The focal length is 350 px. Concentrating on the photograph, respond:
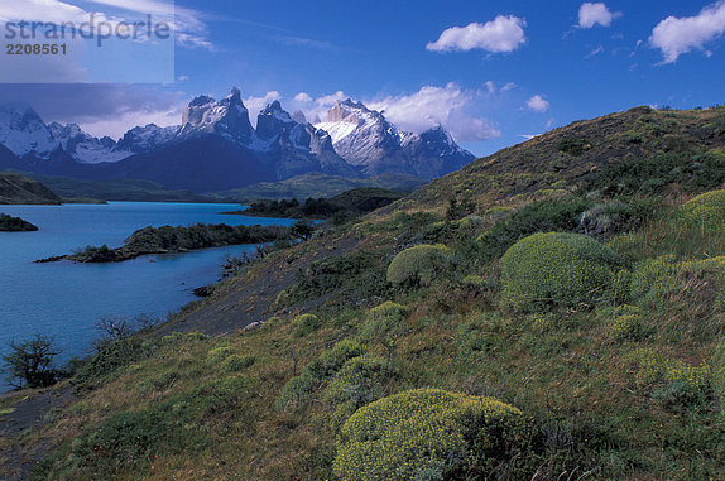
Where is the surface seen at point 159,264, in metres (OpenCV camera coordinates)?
(-31.98, 3.84, 54.50)

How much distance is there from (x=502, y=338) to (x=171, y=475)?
5225 millimetres

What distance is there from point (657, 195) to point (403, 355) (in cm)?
1118

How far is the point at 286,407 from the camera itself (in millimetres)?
5446

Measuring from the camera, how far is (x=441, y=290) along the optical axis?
835 cm

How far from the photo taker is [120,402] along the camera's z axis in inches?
335

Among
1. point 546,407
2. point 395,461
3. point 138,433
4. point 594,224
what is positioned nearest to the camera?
point 395,461

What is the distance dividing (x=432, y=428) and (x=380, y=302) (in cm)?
658

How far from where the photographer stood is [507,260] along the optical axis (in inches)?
295

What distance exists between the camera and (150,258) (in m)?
58.8

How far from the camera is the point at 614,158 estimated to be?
26.0 metres

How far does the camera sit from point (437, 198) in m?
34.0

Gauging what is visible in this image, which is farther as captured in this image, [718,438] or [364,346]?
[364,346]

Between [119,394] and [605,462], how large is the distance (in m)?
10.9

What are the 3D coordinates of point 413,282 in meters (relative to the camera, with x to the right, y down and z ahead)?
(1.53, 1.25, 10.29)

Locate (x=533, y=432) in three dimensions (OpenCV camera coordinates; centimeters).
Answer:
(168, 188, 338)

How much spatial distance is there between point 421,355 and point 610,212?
6.75 meters

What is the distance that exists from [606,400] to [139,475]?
20.5 ft

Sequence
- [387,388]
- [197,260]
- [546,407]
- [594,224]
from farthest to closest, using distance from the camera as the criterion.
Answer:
[197,260], [594,224], [387,388], [546,407]

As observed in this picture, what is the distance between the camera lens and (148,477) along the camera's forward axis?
475 centimetres

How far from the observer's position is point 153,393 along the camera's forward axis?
839cm

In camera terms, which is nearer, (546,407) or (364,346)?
(546,407)
